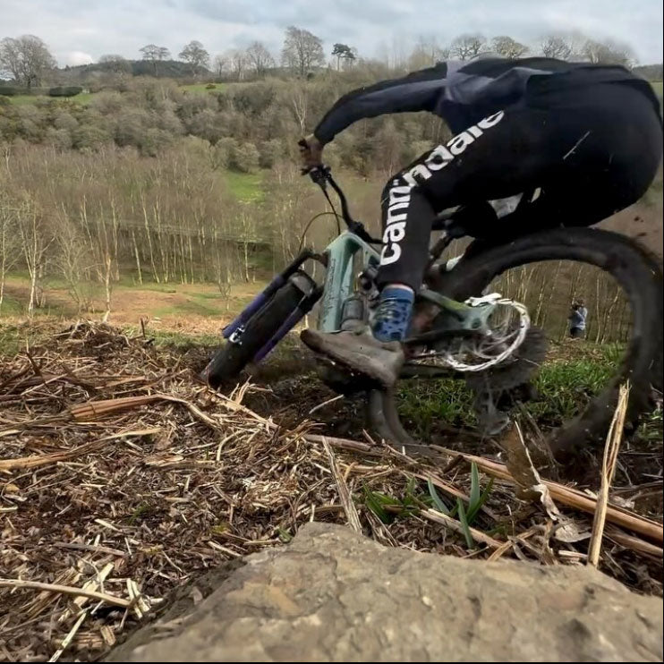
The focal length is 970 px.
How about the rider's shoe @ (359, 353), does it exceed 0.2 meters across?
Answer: nope
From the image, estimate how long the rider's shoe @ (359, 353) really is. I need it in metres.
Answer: 0.26 meters
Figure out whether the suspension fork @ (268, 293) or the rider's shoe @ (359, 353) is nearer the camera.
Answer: the rider's shoe
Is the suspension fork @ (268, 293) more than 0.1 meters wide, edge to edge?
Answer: yep
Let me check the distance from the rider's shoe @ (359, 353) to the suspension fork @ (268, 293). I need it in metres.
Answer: 0.79 meters
